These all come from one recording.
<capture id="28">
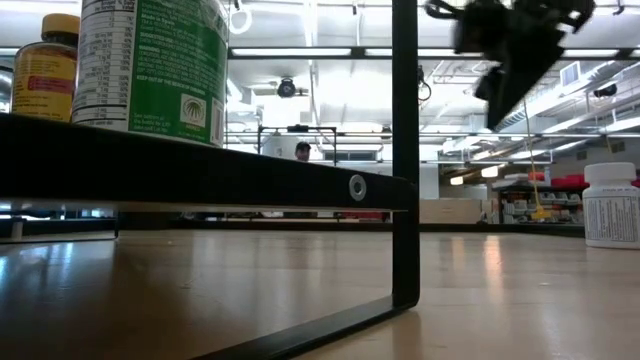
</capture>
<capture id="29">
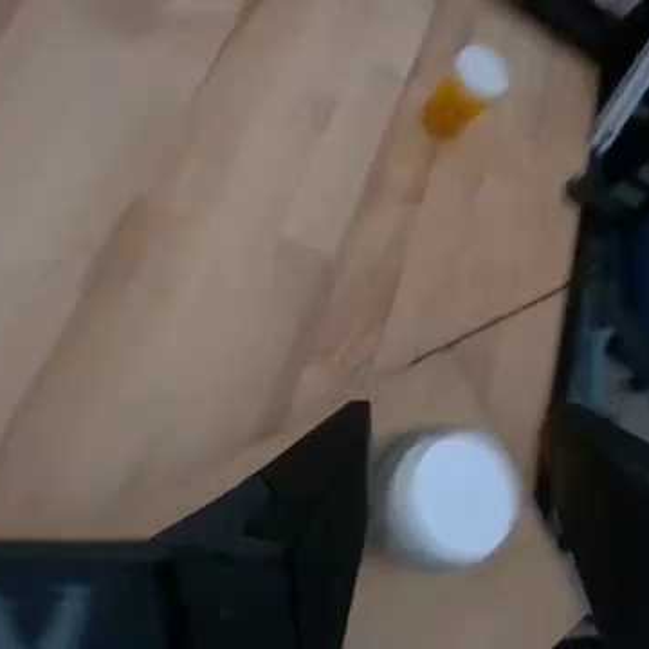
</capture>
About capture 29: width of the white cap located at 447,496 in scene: 55 mm
